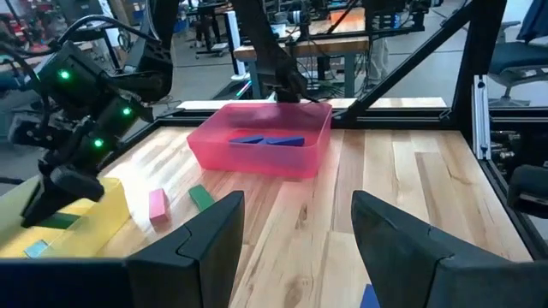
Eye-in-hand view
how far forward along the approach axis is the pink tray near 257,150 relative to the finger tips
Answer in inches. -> 14.1 in
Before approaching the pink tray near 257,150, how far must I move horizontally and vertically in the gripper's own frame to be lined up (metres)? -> 0.044 m to the left, 0.098 m down
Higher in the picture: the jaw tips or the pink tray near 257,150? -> the pink tray near 257,150
